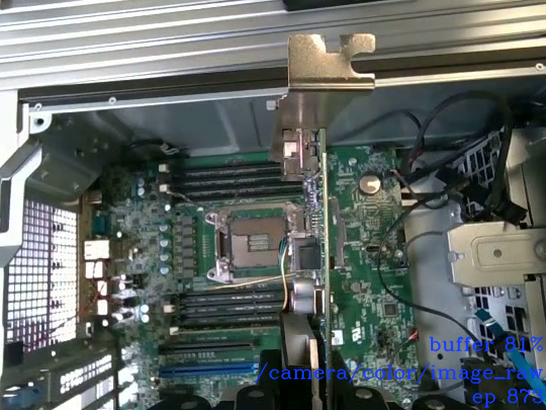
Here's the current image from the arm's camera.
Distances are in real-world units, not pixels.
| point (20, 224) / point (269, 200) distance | 214 mm |
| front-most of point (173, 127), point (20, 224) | Point (20, 224) |
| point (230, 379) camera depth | 370 mm |
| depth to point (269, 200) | 397 mm |
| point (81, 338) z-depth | 350 mm |
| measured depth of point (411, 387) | 362 mm |
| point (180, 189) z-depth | 400 mm |
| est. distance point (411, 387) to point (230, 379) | 168 mm |
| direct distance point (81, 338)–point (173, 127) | 206 mm |
